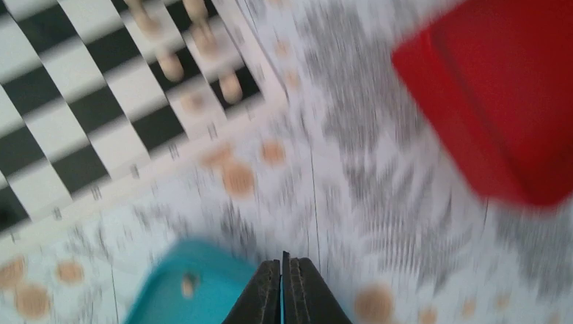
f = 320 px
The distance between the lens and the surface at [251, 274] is 26.2 centimeters.
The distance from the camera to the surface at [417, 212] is 30.0 centimeters.
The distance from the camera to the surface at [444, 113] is 26.7 centimeters.
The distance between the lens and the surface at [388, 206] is 29.6 centimeters.
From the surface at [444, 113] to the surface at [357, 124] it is 7.3 centimeters.
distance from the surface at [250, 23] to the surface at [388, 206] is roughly 20.8 centimeters
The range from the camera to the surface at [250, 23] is 27.5 centimeters.
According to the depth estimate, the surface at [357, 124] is 29.0 centimeters from the camera.
